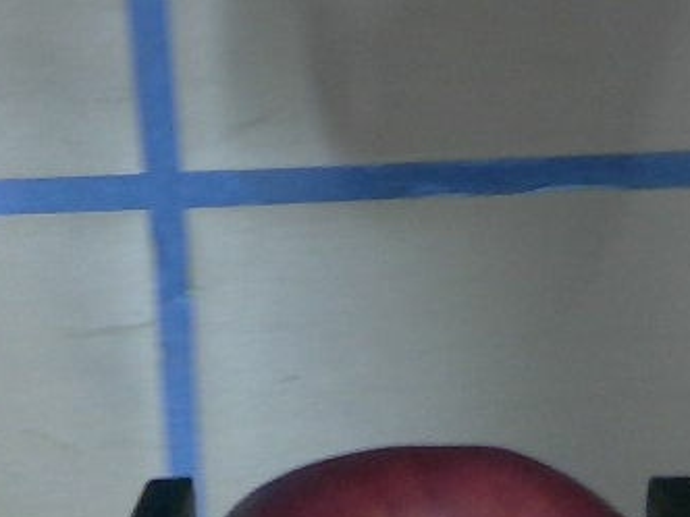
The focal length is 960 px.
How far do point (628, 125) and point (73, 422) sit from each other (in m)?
0.174

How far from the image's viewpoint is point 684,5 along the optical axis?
22.9 cm

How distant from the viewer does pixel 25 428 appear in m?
0.282

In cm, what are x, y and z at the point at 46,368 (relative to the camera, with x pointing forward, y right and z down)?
(27.3, -8.3, 3.0)

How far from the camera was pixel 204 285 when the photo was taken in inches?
10.32

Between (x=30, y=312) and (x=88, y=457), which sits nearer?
(x=30, y=312)

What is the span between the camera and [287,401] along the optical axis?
0.279 m

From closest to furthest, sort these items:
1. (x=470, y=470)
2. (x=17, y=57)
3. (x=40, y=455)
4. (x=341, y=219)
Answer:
(x=470, y=470), (x=17, y=57), (x=341, y=219), (x=40, y=455)

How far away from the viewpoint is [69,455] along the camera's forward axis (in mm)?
287

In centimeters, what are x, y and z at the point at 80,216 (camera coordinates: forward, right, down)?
(25.2, -6.9, -1.1)

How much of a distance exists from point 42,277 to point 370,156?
9.4 centimetres

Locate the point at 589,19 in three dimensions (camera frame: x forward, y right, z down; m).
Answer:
(0.230, 0.059, -0.058)

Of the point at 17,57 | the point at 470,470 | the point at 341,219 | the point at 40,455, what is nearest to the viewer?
the point at 470,470

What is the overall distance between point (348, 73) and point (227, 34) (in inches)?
1.22

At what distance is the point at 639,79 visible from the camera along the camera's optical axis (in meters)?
0.237

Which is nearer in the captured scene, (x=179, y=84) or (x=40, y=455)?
(x=179, y=84)

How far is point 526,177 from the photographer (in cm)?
24.9

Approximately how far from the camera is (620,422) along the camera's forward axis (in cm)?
28.4

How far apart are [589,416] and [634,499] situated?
0.034m

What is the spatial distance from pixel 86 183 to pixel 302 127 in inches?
2.28

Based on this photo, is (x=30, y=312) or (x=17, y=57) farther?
(x=30, y=312)

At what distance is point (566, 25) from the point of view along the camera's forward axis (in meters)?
0.231

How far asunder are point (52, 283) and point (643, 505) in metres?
0.184
